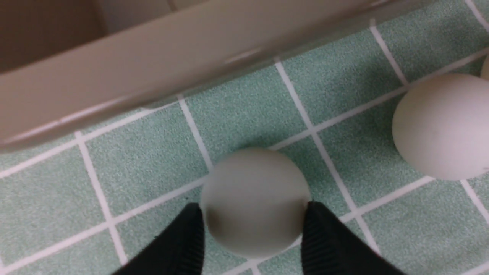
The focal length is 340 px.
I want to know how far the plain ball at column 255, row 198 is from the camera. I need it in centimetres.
10.9 centimetres
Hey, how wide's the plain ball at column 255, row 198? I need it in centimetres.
3.5 centimetres
